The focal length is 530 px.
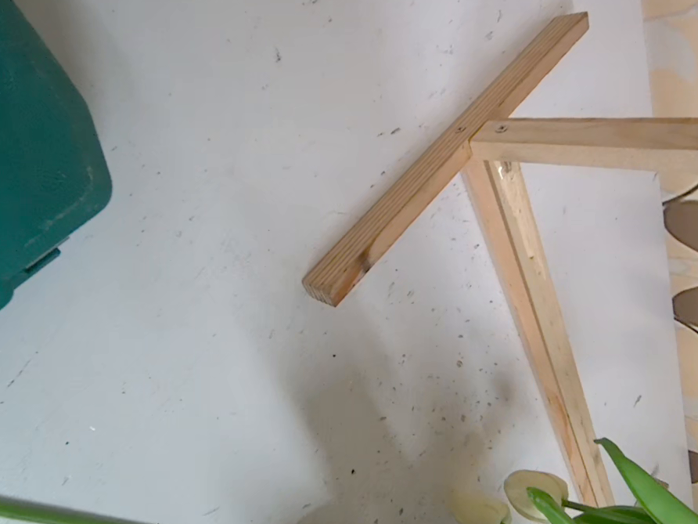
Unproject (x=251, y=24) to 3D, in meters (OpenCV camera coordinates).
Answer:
(-0.044, -0.100, 0.248)

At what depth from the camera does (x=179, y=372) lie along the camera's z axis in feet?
0.825

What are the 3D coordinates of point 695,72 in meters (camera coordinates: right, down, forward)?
(0.327, -0.165, 0.492)

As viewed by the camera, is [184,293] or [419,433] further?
[419,433]

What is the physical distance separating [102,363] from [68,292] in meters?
0.033

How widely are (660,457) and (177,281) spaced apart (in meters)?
0.724

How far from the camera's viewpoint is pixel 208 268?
253mm

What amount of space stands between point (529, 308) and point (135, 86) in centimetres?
29.6

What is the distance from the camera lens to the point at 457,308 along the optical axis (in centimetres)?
37.3

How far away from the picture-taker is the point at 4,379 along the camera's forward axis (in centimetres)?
20.8

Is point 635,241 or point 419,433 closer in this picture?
point 419,433

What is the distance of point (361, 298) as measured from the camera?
316 millimetres

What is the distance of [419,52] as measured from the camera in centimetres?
31.4

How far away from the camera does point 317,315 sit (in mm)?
297

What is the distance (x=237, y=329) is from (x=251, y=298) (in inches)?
0.65

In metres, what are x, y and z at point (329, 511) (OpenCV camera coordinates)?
(-0.012, 0.150, 0.327)

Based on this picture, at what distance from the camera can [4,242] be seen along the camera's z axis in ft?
0.514

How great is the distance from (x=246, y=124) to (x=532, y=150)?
150mm

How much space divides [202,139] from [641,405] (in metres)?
0.610

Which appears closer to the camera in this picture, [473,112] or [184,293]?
[184,293]

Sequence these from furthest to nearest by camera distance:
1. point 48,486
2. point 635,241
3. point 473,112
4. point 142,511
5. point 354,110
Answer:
1. point 635,241
2. point 473,112
3. point 354,110
4. point 142,511
5. point 48,486

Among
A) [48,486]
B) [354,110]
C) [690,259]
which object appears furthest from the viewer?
[690,259]

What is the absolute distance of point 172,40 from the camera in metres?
0.228
